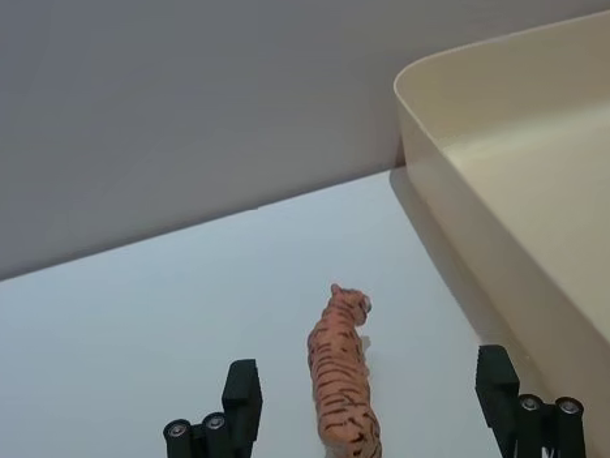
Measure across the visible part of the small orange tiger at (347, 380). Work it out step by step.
Real span ≈ 2.5 cm
Edges: (311, 383), (369, 379)
Span in pixels = √((369 - 311)² + (383 - 379)²) = 58 px
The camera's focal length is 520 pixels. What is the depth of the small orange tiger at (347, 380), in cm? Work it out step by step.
Depth = focal length × real span / span in pixels = 520 × 2.5 / 58 = 22.4 cm
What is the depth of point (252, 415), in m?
0.160
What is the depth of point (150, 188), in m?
0.368
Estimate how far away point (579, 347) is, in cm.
19.6
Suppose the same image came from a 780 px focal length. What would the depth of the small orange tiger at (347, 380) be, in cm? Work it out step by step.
Depth = focal length × real span / span in pixels = 780 × 2.5 / 58 = 33.6 cm
